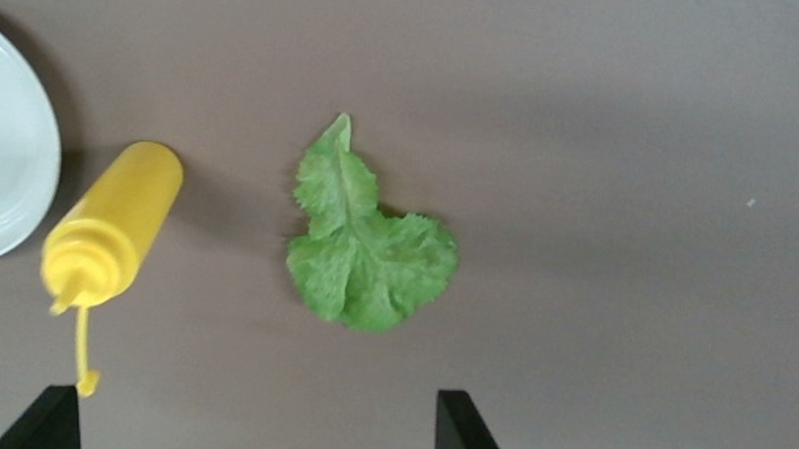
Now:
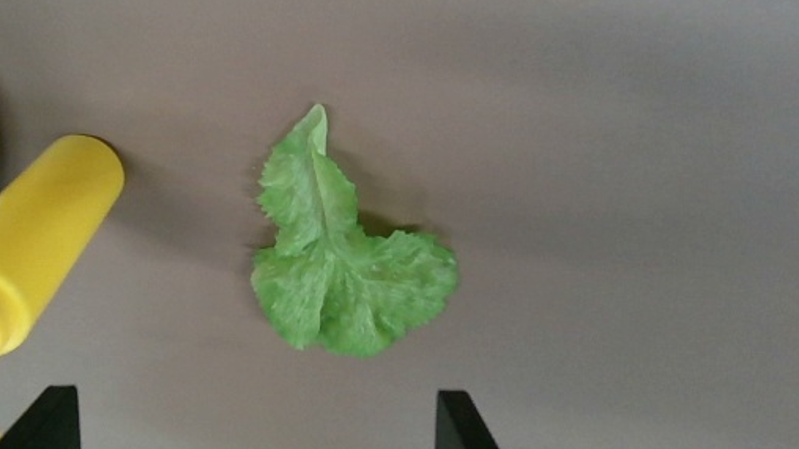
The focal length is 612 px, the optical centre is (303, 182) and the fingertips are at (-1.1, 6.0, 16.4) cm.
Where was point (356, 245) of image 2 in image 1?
[376, 227]
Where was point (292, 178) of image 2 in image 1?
[322, 175]
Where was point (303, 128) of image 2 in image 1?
[331, 132]
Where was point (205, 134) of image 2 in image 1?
[251, 140]
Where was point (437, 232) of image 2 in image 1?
[440, 218]
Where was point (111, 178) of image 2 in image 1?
[174, 175]
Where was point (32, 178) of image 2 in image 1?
[114, 172]
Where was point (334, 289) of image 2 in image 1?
[356, 270]
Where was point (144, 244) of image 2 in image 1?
[196, 237]
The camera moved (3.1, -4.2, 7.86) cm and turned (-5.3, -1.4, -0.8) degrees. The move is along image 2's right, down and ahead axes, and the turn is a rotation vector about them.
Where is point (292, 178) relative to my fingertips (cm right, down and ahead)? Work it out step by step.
Match in image 1: (322, 175)
Lens distortion: small
With the camera's turn undone = (322, 175) rotated by (5.3, 1.4, 0.8) degrees = (338, 118)
Disparity in y = 118 - 178 = -60 px
Pixels from centre = 118 - 182 = -64 px
Depth = (focal length · move down - pixels from centre · move ahead) / disparity = (612 · (-4.2) - (-64) · 7.86) / (-60) = (-2570.4 - (-503.04)) / (-60) = -2067.36 / (-60) = 34.5 cm
Right of the camera = (x - centre x) · depth / focal length = (292 - 303) · 34.5 / 612 = -0.6 cm
Down from the camera = (y - centre y) · depth / focal length = (178 - 182) · 34.5 / 612 = -0.2 cm
Offset = (right, down, depth) - fingertips = (-0.6, -0.2, 34.5) - (-1.1, 6.0, 16.4) = (0.5, -6.2, 18.1) cm
Would the fingertips close on that exact spot? no
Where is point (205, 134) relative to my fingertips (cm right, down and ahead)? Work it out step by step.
Match in image 1: (251, 140)
Lens distortion: small
With the camera's turn undone = (251, 140) rotated by (5.3, 1.4, 0.8) degrees = (267, 82)
Disparity in x = 267 - 205 = 62 px
Pixels from centre = 267 - 303 = -36 px
Depth = (focal length · move right - pixels from centre · move ahead) / disparity = (612 · 3.1 - (-36) · 7.86) / 62 = (1897.2 - (-282.96)) / 62 = 2180.16 / 62 = 35.2 cm
Right of the camera = (x - centre x) · depth / focal length = (205 - 303) · 35.2 / 612 = -5.6 cm
Down from the camera = (y - centre y) · depth / focal length = (134 - 182) · 35.2 / 612 = -2.8 cm
Offset = (right, down, depth) - fingertips = (-5.6, -2.8, 35.2) - (-1.1, 6.0, 16.4) = (-4.5, -8.8, 18.8) cm
Would the fingertips close on that exact spot? no
